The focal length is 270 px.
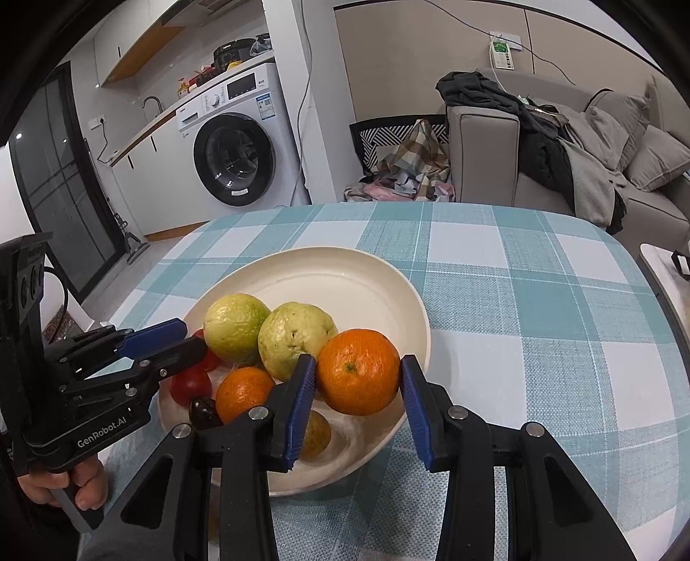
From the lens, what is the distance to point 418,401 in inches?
3.31

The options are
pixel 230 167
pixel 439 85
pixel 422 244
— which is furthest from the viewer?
pixel 230 167

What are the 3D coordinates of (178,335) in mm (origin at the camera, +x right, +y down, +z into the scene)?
(-137, 28, 168)

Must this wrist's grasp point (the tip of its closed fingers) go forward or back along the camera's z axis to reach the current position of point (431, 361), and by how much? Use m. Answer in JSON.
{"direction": "forward", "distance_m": 0.032}

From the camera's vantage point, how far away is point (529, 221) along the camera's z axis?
0.844 ft

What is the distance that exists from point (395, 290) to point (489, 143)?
69.4 cm

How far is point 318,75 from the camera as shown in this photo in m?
0.799

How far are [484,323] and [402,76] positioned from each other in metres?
1.469

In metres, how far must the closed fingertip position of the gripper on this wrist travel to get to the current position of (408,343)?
0.043

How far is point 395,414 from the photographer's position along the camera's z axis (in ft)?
0.406

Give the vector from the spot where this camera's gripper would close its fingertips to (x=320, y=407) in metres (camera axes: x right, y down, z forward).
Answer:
(-0.023, 0.028, 0.019)

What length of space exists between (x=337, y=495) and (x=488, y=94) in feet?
3.129

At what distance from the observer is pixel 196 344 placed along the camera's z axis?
5.93 inches

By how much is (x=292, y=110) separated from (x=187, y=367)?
1.078 meters

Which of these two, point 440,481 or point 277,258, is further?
point 277,258

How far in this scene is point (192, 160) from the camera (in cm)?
111.6

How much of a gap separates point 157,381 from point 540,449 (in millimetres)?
179

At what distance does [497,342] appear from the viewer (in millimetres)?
161

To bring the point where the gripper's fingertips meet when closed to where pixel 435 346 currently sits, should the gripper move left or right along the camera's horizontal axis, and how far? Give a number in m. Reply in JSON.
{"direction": "right", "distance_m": 0.051}

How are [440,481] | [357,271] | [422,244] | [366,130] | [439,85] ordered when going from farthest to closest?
1. [366,130]
2. [439,85]
3. [422,244]
4. [357,271]
5. [440,481]

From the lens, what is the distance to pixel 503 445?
6.3cm

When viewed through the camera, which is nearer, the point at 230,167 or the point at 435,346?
the point at 435,346

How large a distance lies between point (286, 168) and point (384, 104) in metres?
0.701

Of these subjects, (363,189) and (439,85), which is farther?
(363,189)

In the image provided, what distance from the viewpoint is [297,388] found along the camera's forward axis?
9.1cm

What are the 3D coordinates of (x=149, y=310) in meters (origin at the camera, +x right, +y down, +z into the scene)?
(-0.268, 0.015, 0.263)

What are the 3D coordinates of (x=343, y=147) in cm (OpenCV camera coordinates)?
(-6.8, -73.6, 114.0)
